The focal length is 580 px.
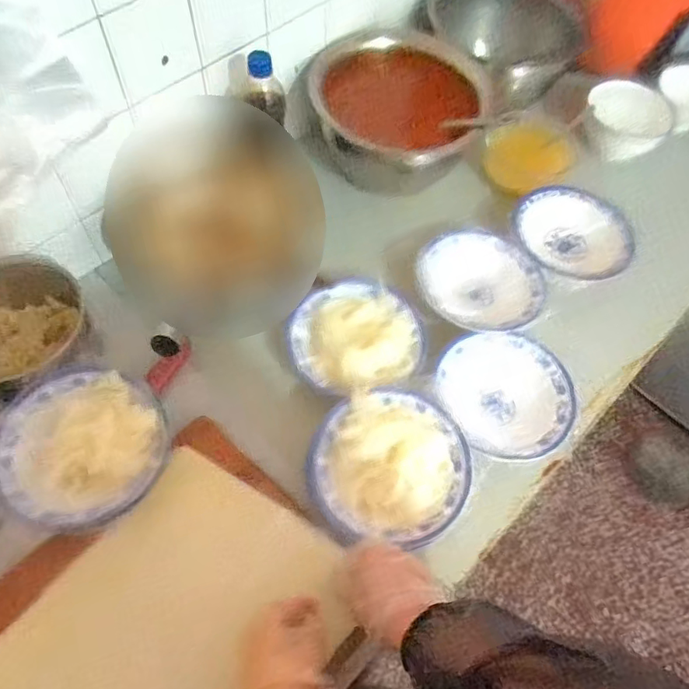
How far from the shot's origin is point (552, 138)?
0.98 metres

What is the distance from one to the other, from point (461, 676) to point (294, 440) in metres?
0.34

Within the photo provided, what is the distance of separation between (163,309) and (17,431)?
0.22m

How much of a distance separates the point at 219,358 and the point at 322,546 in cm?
27.1

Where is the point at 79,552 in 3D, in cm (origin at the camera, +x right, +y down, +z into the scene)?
(-26.5, 20.8, 58.1)

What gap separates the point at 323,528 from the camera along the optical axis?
1.975 ft

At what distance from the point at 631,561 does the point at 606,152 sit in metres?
0.95

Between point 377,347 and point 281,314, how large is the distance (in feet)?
0.44

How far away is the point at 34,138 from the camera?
0.56 meters

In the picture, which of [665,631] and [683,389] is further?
[683,389]

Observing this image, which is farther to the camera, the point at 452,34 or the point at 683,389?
the point at 683,389

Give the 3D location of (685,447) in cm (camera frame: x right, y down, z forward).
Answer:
(88.5, 26.7, 150.7)

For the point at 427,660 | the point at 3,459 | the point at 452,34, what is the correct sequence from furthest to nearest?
the point at 452,34 > the point at 3,459 > the point at 427,660

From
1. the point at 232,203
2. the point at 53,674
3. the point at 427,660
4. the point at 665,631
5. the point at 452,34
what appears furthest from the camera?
the point at 665,631

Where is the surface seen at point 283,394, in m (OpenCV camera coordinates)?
(-0.076, 0.063, 0.725)

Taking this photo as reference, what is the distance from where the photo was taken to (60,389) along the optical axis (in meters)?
0.63

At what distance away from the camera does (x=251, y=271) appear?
746mm

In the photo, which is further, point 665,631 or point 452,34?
point 665,631

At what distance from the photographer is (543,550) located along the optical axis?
136.9 cm

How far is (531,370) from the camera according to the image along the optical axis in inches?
28.47

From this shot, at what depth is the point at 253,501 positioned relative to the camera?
610 millimetres

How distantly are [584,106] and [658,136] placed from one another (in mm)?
135

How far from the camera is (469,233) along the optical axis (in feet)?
2.70
